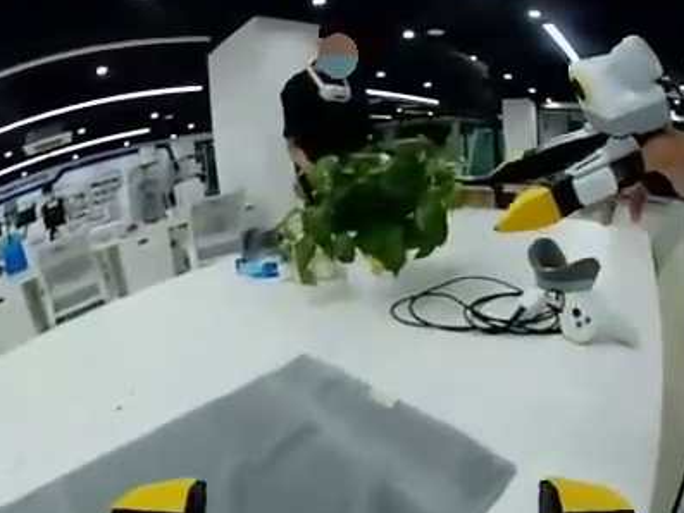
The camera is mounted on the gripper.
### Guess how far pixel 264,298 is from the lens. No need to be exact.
Its depth is about 785 mm.

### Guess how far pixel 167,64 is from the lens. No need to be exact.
Its depth is about 3914 mm.

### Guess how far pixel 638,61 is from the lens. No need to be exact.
Its depth is about 172 mm.

